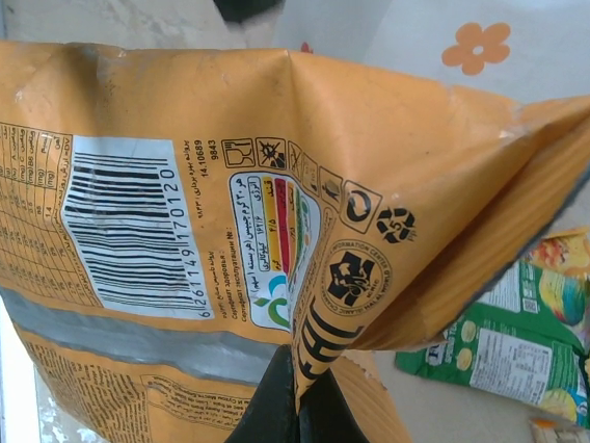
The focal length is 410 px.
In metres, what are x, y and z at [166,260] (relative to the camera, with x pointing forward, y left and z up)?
(0.091, 0.029, -0.009)

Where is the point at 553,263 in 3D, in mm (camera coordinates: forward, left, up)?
(400, -254, -41)

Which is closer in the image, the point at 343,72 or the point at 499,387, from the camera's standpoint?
the point at 343,72

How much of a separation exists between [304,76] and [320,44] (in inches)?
6.65

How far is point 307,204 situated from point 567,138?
0.124ft

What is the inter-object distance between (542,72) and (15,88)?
0.625 ft

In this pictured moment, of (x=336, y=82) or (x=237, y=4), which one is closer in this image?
(x=336, y=82)

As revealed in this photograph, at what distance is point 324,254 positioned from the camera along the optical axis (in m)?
0.06

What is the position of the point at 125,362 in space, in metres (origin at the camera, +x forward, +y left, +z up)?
(0.115, 0.048, -0.040)

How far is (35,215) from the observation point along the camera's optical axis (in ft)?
0.31

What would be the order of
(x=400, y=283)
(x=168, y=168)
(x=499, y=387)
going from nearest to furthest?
(x=400, y=283) → (x=168, y=168) → (x=499, y=387)

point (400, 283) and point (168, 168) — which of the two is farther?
point (168, 168)

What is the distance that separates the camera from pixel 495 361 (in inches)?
13.11

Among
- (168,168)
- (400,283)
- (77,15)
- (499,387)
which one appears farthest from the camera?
(77,15)

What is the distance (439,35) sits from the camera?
6.31 inches

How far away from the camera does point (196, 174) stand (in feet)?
0.26

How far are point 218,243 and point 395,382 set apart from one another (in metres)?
0.29

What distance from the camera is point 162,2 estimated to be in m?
0.47

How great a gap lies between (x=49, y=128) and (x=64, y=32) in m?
0.41

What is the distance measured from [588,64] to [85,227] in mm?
203

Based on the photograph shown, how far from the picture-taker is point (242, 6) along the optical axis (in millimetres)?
86

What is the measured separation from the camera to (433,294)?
0.07 metres

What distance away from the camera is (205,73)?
0.238 ft
